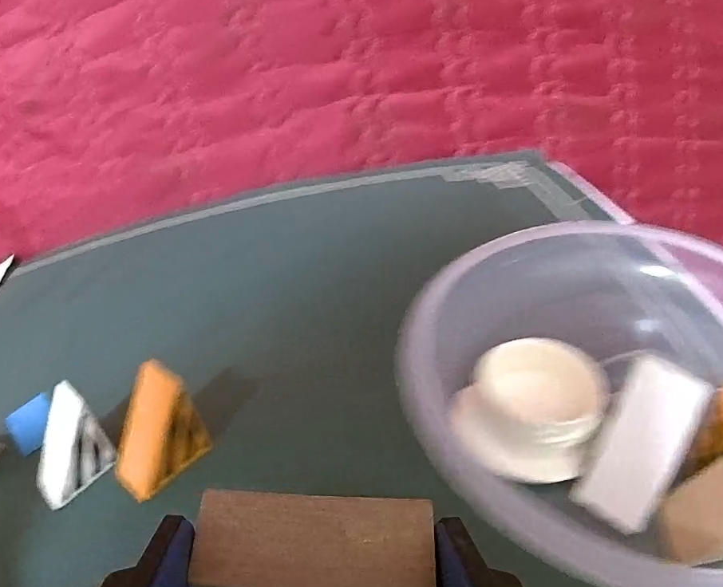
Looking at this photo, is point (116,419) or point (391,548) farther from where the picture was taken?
Point (116,419) is further.
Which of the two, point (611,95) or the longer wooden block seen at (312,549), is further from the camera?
It would be point (611,95).
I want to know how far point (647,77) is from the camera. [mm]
Depth: 481 millimetres.
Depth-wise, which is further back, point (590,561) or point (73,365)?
point (73,365)
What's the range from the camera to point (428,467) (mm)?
Looks like 187 millimetres.
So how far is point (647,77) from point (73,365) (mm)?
About 656 millimetres.
